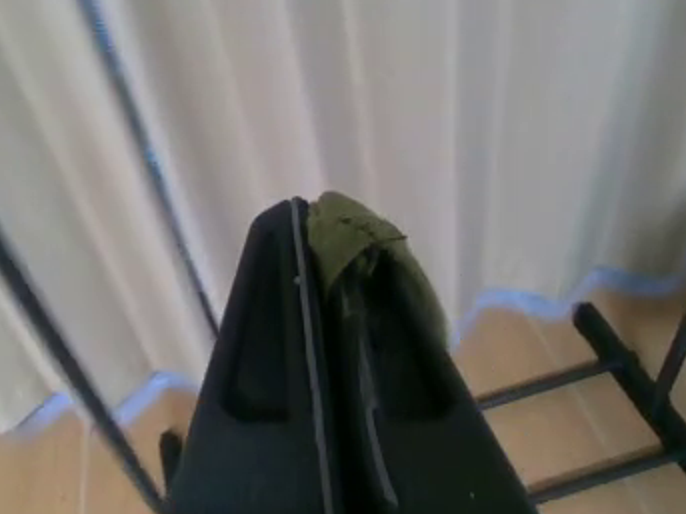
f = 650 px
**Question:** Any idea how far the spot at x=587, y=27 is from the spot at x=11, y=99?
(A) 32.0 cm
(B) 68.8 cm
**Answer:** B

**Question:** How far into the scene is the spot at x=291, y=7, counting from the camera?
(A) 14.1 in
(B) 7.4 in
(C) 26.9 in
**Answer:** C

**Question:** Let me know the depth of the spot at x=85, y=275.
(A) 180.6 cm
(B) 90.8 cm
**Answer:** B

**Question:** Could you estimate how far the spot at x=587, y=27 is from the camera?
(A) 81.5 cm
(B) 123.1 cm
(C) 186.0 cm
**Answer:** A

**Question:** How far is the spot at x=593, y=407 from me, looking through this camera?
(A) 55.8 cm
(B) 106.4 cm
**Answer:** B

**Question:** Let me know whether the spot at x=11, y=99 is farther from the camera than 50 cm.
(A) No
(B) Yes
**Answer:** B

